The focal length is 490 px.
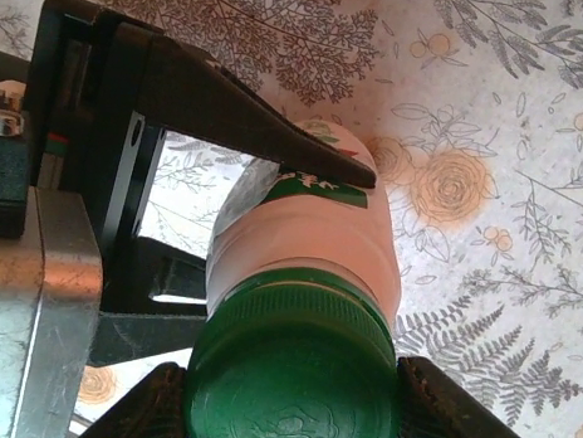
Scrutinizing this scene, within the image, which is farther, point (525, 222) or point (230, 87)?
point (525, 222)

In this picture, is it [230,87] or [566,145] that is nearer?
[230,87]

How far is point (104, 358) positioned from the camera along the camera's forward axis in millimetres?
148

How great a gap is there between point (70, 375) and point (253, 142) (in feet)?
0.266

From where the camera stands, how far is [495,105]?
264mm

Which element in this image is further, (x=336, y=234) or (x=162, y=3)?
(x=162, y=3)

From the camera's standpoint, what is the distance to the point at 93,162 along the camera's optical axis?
12.9cm

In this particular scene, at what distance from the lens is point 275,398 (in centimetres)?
8.8

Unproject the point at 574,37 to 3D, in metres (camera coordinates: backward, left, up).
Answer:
(-0.253, -0.146, 0.094)

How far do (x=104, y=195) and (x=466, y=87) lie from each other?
0.205 metres

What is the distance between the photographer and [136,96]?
0.125 metres

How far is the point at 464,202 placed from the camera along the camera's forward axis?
0.281 m

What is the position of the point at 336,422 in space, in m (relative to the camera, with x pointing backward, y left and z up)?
(-0.089, -0.008, -0.037)

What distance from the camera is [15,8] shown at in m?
0.263

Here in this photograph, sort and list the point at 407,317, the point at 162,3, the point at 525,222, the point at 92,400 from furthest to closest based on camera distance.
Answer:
the point at 92,400 > the point at 407,317 > the point at 525,222 > the point at 162,3

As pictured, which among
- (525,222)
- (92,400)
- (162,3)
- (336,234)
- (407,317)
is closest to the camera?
(336,234)

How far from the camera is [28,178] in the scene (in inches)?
3.01

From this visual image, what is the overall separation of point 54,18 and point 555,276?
0.943 ft

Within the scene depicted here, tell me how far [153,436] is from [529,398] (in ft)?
1.017

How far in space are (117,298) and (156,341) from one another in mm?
18

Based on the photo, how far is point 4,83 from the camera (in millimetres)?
135

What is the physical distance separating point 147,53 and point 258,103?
33mm

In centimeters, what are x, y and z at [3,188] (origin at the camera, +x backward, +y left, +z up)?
(-7.5, 4.5, 0.5)
